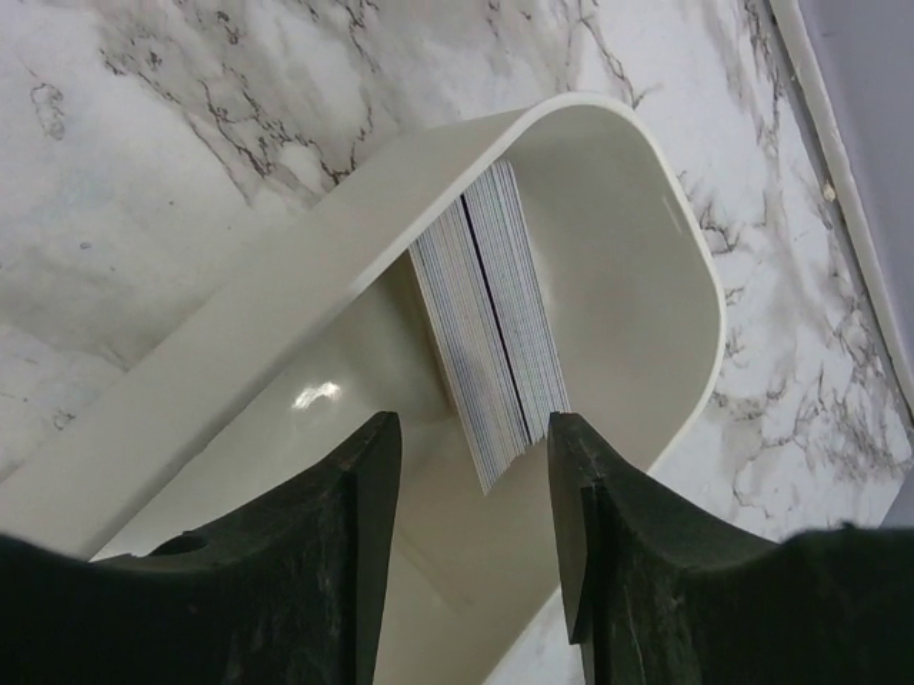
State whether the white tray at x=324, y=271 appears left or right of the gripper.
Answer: left
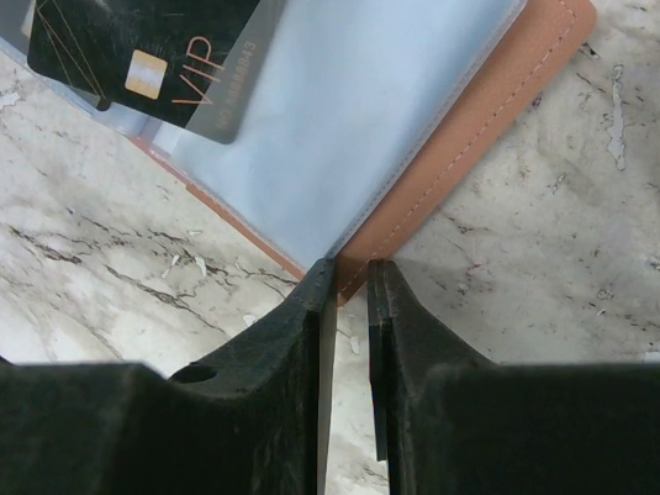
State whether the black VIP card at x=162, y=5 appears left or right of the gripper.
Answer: left
